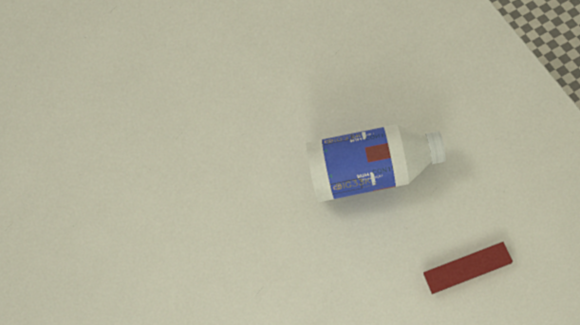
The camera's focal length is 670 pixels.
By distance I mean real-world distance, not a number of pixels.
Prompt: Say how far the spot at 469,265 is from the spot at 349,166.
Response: about 5.6 inches

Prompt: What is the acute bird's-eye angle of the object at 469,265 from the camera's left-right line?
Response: about 18 deg

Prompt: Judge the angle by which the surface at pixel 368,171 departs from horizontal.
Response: about 42 deg

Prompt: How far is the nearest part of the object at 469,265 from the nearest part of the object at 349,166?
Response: about 3.2 inches

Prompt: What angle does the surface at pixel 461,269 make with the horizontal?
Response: about 0 deg

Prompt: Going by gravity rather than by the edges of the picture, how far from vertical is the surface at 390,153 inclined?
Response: about 72 deg

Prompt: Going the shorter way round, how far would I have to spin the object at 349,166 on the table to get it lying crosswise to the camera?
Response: about 8 deg

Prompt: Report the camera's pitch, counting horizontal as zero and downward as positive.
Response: about 64 deg

